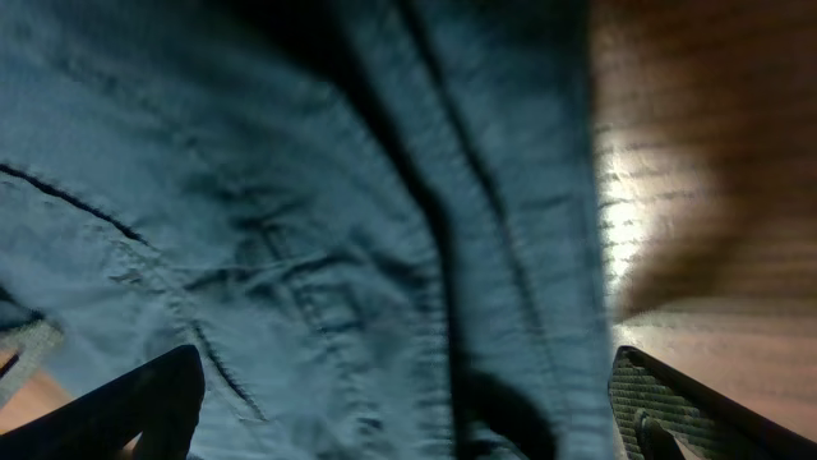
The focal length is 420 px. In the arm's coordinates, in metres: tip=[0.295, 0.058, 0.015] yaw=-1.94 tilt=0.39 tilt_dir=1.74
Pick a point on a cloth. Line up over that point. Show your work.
Cloth: at (299, 189)
Going straight down, the gripper lands at: (440, 292)
Error right in the image ≈ -0.043 m
Error up in the image ≈ 0.024 m
Image right, in the arm's axes = (cos(yaw), sin(yaw)) = (cos(-1.94), sin(-1.94)) = (-0.361, -0.933)
Image up, in the arm's axes = (-sin(yaw), cos(yaw)) = (0.933, -0.361)
Move = error right × image right + error up × image up = -0.043 × (-0.361, -0.933) + 0.024 × (0.933, -0.361) = (0.038, 0.031) m
New position = tip + move = (0.295, 0.058) + (0.038, 0.031) = (0.333, 0.089) m
Distance to move = √(0.038² + 0.031²) = 0.049 m
Already lined up (within 0.02 m)? 0.049 ≥ 0.02, so no
